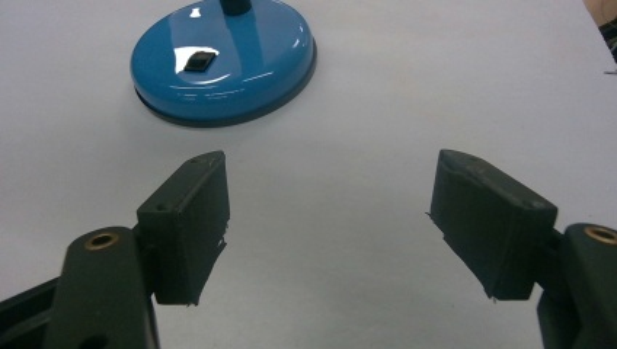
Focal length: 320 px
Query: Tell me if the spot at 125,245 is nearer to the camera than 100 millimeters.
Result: Yes
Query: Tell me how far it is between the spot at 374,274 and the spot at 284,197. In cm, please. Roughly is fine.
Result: 6 centimeters
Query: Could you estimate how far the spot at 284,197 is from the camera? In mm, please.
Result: 180 millimeters
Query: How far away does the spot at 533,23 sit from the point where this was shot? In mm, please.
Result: 261 millimeters
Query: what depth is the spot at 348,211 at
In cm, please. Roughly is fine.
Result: 17 centimeters
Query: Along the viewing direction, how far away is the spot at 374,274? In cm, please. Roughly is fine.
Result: 15 centimeters
